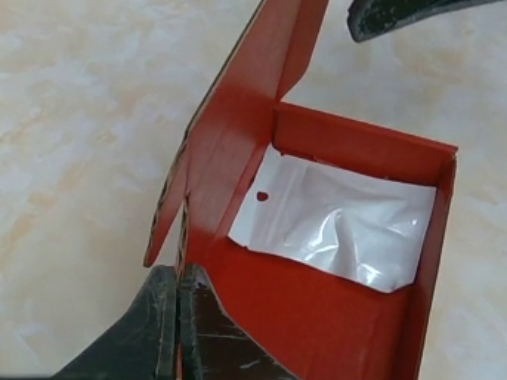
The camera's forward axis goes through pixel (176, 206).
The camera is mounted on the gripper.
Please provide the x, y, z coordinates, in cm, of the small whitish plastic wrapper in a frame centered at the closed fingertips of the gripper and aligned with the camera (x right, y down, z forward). 7.6, -1.0, 10.1
